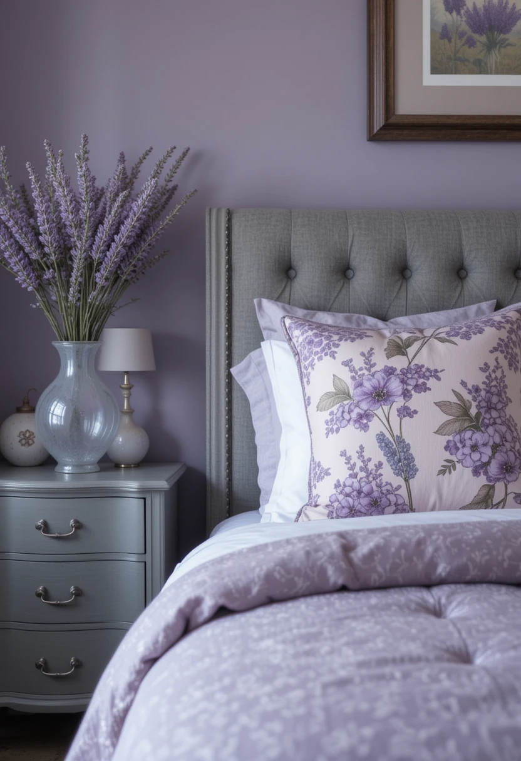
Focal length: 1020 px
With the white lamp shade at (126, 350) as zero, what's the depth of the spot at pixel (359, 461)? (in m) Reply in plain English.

I'd say -0.43 metres.

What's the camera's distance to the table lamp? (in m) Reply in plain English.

Approximately 2.55 metres.

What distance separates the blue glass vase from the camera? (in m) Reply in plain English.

About 2.46 metres.

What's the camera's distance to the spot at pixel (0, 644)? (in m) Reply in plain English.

2.39 metres.

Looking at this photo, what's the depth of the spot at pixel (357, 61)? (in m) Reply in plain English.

About 2.73 metres.

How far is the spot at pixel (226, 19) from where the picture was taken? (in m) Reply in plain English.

I'd say 2.71 metres.

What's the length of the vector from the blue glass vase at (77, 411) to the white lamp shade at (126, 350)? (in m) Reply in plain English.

~0.21 metres

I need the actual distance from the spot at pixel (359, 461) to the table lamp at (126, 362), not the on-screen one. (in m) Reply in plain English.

Approximately 0.72 metres.

